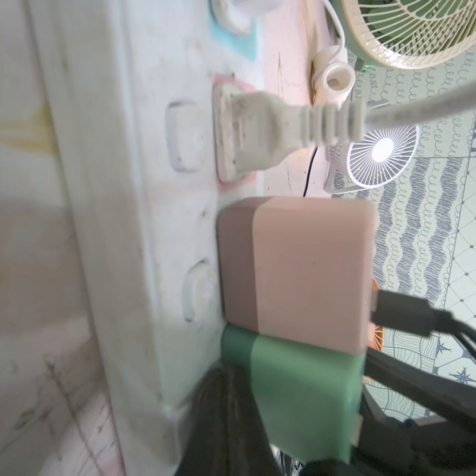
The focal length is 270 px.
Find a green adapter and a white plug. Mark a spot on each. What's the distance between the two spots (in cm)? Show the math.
Green adapter: at (304, 379), depth ~ 8.3 cm
White plug: at (262, 127), depth ~ 8.0 cm
Offset across the image ~ 7.3 cm
Depth offset = 8.3 - 8.0 = 0.3 cm
Distance = sqrt(offset across the image**2 + depth offset**2) = sqrt(7.3**2 + 0.3**2) = 7.3 cm
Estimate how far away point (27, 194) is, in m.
0.064
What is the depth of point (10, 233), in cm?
6.2
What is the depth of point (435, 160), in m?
0.602
